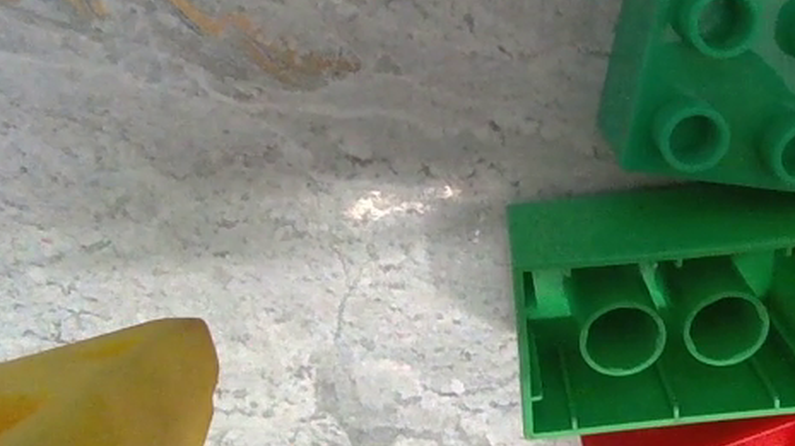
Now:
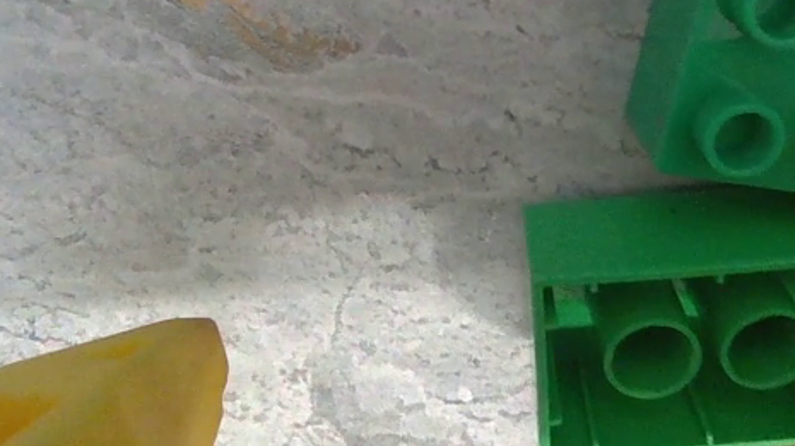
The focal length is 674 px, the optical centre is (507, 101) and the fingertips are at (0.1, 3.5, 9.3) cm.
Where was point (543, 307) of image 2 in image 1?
[523, 291]
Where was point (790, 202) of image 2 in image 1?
[739, 196]
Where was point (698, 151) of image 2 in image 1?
[656, 149]
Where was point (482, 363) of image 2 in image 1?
[474, 356]
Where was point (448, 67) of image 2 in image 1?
[439, 83]
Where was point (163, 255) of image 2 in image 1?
[180, 260]
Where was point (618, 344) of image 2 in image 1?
[591, 325]
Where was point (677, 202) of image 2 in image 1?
[644, 200]
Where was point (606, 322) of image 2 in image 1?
[580, 306]
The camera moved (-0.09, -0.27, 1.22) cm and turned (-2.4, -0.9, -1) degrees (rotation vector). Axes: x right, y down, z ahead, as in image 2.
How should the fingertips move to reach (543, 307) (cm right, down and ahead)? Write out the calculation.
Same point in image 1: (523, 291)
Lens distortion: small
With the camera's turn undone = (523, 291) rotated by (2.4, 0.9, 1) degrees = (530, 261)
Disparity in y = 261 − 307 = -46 px
Pixels from centre = 261 − 101 = 160 px
Depth = (focal length × move down − pixels from centre × move ahead) ÷ disparity = (674 × (-0.27) − 160 × 1.22) ÷ (-46) = (-181.98 − 195.2) ÷ (-46) = -377.18 ÷ (-46) = 8.2 cm
Right of the camera = (x − centre x) × depth ÷ focal length = (543 − 507) × 8.2 ÷ 674 = 0.4 cm
Down from the camera = (y − centre y) × depth ÷ focal length = (307 − 101) × 8.2 ÷ 674 = 2.5 cm
Offset = (right, down, depth) − fingertips = (0.4, 2.5, 8.2) − (0.1, 3.5, 9.3) = (0.3, -1.0, -1.1) cm
Would closing now pinch that exact spot? maybe
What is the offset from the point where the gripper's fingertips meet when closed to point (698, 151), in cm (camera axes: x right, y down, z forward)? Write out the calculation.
Same point in image 1: (656, 149)
Lens distortion: small
With the camera's turn undone = (656, 149) rotated by (2.4, 0.9, 1) degrees = (666, 124)
Disparity in x = 666 − 698 = -32 px
Pixels from centre = 666 − 507 = 159 px
Depth = (focal length × move right − pixels from centre × move ahead) ÷ disparity = (674 × (-0.09) − 159 × 1.22) ÷ (-32) = (-60.66 − 193.98) ÷ (-32) = -254.64 ÷ (-32) = 8.0 cm
Right of the camera = (x − centre x) × depth ÷ focal length = (698 − 507) × 8.0 ÷ 674 = 2.3 cm
Down from the camera = (y − centre y) × depth ÷ focal length = (151 − 101) × 8.0 ÷ 674 = 0.6 cm
Offset = (right, down, depth) − fingertips = (2.3, 0.6, 8.0) − (0.1, 3.5, 9.3) = (2.2, -2.9, -1.3) cm
Would closing now pinch that exact spot? no
